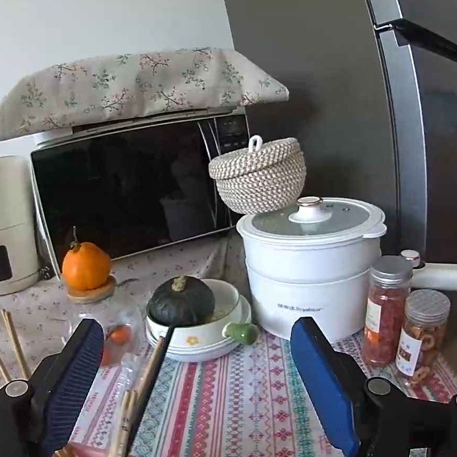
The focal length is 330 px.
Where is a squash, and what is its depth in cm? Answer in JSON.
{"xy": [183, 301], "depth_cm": 46.9}
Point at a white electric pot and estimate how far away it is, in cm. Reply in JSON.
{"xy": [312, 254], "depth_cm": 39.7}
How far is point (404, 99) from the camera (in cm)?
46.1
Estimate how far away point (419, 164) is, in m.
0.477
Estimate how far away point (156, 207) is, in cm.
63.6
